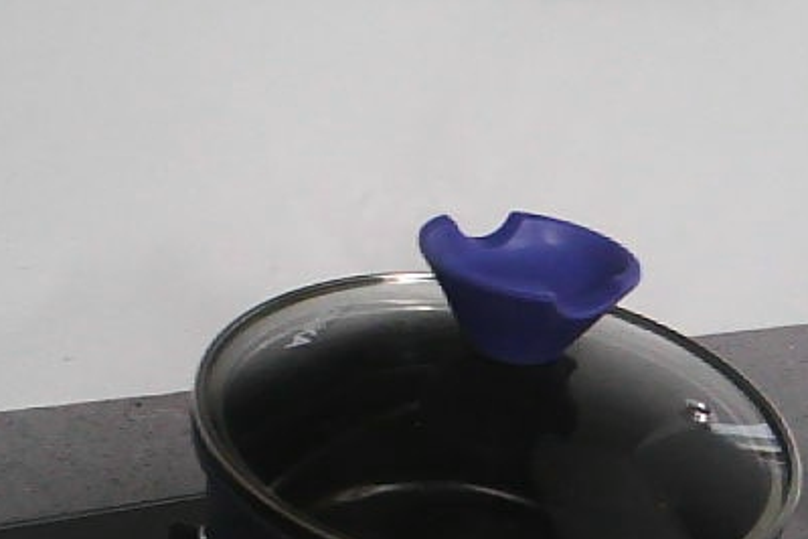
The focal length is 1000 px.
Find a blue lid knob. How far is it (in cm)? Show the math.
Location: (485, 272)
Edges: (442, 288), (630, 288)
Apparent size = 630 - 442 = 188 px
Real size ≈ 4.8 cm
Depth = focal length · real size / apparent size = 1000 · 4.8 / 188 = 25.5 cm
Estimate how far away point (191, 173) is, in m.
0.481
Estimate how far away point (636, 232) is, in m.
0.627
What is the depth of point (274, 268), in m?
0.525
